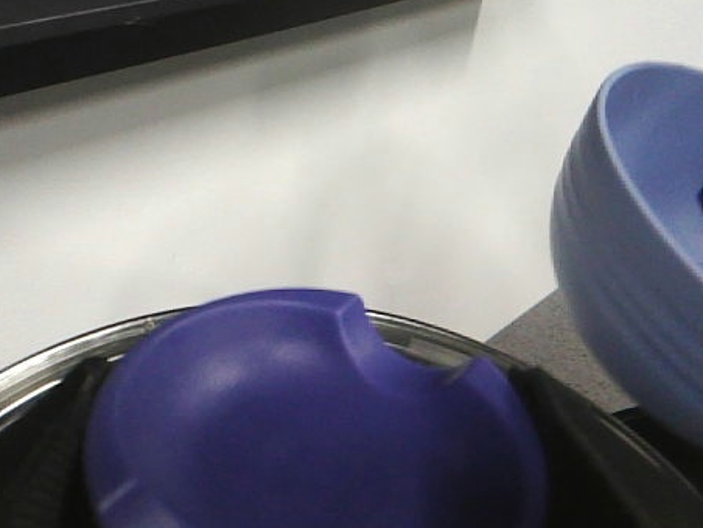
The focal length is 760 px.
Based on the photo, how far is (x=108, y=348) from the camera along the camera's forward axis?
171 mm

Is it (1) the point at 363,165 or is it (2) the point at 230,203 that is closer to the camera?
(2) the point at 230,203

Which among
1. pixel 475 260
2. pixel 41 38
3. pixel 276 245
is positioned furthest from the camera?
pixel 475 260

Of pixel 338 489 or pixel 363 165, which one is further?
pixel 363 165

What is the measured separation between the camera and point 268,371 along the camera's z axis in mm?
114

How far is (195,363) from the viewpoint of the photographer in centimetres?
11.1

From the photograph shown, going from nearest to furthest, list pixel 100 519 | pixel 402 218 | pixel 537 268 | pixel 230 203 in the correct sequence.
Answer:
pixel 100 519 → pixel 230 203 → pixel 402 218 → pixel 537 268

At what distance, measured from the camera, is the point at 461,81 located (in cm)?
50.7

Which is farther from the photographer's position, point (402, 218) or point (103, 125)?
point (402, 218)

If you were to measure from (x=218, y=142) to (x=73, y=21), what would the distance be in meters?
0.14

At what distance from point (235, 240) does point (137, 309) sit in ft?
0.21

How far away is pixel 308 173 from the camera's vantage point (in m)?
0.43

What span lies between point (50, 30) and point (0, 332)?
0.15 m

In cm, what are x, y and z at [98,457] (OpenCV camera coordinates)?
(-3.0, 2.3, 9.4)

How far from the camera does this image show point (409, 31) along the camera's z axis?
45.6 cm

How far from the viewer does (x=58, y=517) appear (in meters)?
0.09

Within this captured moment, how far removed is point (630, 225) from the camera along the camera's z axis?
21.1cm

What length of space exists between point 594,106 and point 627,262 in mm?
54

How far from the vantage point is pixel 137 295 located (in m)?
0.37

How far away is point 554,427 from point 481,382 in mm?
15

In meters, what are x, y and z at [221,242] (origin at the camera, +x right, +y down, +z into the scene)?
(-0.068, -0.011, 0.397)

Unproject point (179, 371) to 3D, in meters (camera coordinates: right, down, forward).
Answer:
(-0.024, 0.015, 0.109)

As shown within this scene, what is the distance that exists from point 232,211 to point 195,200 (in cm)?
2.6
